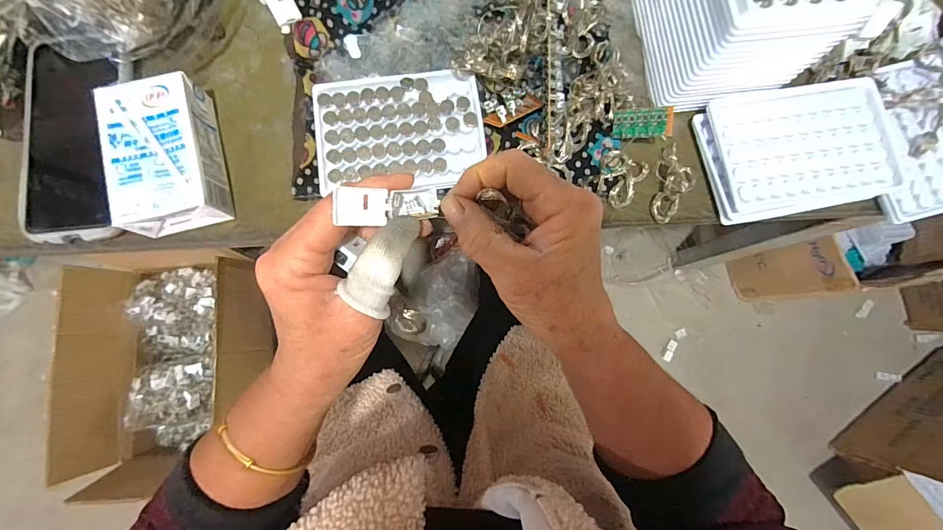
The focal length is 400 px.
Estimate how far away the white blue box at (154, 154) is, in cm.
30.7
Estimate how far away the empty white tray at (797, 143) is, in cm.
31.9
